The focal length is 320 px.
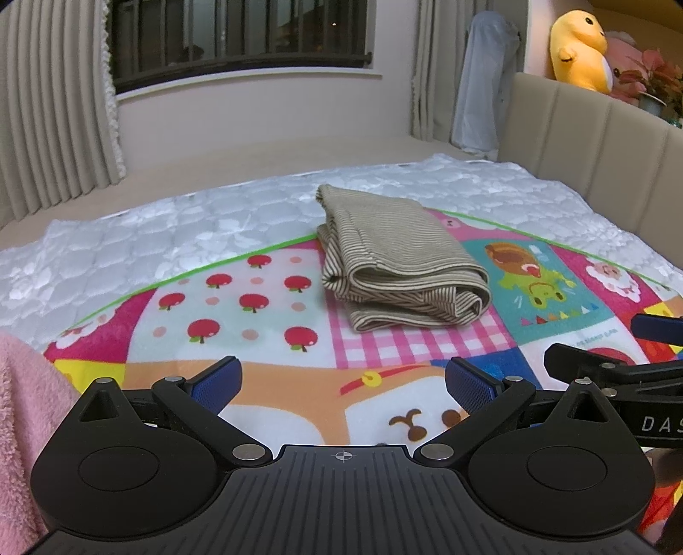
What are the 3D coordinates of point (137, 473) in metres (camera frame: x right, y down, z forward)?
(-0.042, 0.039, 0.046)

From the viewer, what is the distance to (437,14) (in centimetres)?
116.7

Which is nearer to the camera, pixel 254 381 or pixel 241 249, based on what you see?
pixel 254 381

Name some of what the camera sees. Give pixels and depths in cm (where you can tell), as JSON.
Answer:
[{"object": "white quilted bed cover", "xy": [171, 231], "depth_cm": 46.4}, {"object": "beige striped garment", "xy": [401, 264], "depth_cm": 29.6}, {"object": "colourful play mat", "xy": [238, 299], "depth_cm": 31.8}, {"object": "yellow plush toy", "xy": [579, 47]}, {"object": "beige padded headboard", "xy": [598, 149], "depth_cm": 60.5}]

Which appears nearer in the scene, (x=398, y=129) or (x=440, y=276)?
(x=440, y=276)

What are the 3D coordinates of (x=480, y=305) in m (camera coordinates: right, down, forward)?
(0.137, 0.023, 0.298)

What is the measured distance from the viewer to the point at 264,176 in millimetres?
1008

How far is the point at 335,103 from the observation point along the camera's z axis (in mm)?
1427

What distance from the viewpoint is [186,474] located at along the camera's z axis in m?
0.05

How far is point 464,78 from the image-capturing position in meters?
1.35

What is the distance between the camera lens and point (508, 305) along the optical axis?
0.34m

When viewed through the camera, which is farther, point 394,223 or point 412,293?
point 394,223

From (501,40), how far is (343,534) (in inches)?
72.74

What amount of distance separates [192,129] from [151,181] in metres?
0.35

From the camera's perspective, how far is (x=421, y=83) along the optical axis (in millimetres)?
1429

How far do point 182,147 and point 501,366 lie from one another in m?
1.47

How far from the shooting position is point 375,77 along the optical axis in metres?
1.41

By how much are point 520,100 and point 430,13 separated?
2.920ft
